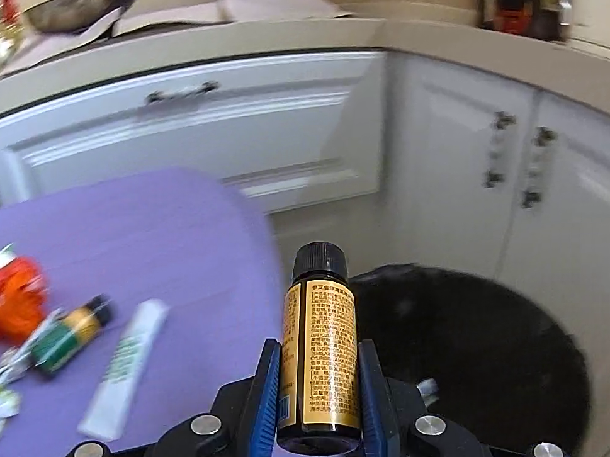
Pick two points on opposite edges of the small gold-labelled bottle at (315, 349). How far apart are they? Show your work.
Physical span ≈ 2.2 cm
Opposite edges: (281, 349), (357, 349)
Apparent span = 357 - 281 = 76 px
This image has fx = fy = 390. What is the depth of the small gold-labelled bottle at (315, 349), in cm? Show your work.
Depth = focal length × physical span / apparent span = 390 × 2.2 / 76 = 11.3 cm
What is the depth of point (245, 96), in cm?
62.8
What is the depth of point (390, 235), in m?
0.91
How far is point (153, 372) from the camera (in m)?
0.20
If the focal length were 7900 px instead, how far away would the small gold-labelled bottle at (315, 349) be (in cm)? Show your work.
Depth = focal length × physical span / apparent span = 7900 × 2.2 / 76 = 228.7 cm
